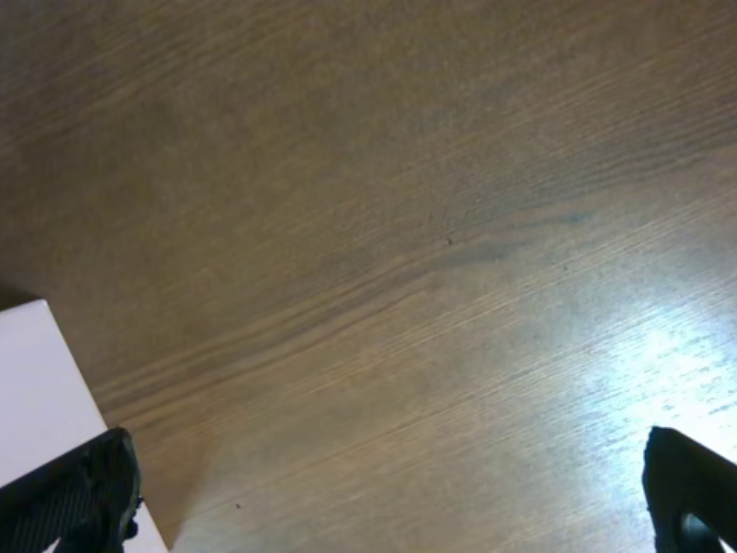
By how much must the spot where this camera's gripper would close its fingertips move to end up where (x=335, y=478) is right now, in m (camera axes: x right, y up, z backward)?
(-0.023, -0.094, -0.222)

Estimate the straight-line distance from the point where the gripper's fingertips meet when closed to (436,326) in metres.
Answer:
0.211

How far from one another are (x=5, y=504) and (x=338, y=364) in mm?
242

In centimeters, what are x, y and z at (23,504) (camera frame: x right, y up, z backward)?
(-4.7, -3.1, -6.8)

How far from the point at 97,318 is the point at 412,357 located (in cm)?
19.3

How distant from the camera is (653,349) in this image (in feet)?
0.990

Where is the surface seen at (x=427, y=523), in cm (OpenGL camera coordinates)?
(3.8, -15.9, -32.1)

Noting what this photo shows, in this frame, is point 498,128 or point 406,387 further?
point 406,387

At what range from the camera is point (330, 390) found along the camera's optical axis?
30.9 cm

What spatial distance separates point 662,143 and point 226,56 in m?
0.255

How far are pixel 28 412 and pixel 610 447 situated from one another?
1.100ft

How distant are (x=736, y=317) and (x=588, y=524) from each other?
0.161 metres

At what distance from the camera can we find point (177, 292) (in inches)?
11.85

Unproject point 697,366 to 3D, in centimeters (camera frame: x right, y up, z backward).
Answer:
(20.4, -5.6, -30.3)

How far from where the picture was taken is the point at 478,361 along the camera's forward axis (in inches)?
11.99

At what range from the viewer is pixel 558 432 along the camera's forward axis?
12.23 inches

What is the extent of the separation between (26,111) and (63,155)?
0.104 ft

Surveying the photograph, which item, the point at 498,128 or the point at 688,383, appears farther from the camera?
the point at 688,383

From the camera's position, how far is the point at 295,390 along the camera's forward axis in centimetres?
30.9

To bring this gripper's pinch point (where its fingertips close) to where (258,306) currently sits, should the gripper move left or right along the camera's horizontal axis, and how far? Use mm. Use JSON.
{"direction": "left", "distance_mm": 67}

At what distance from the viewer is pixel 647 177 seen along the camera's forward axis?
287mm

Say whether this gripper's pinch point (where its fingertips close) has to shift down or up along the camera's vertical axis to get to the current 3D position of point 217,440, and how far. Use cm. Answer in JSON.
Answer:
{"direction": "down", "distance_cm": 6.8}

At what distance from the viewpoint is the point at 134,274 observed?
0.300 m

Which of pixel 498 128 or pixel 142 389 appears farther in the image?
pixel 142 389

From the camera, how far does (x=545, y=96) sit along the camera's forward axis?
28.1 cm
